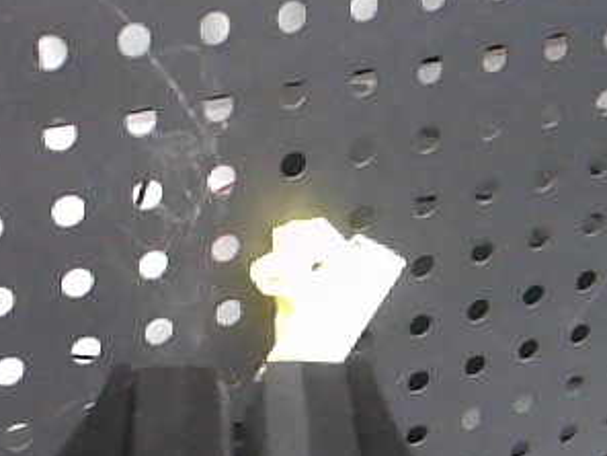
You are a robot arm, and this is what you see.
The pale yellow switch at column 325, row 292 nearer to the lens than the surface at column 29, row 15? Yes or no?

No

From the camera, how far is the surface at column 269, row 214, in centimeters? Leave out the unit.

21.2

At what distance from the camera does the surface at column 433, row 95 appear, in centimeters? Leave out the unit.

21.7

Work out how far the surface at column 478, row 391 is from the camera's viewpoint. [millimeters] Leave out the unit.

259

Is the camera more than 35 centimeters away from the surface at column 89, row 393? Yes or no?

No

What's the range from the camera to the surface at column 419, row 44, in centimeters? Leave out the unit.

21.0

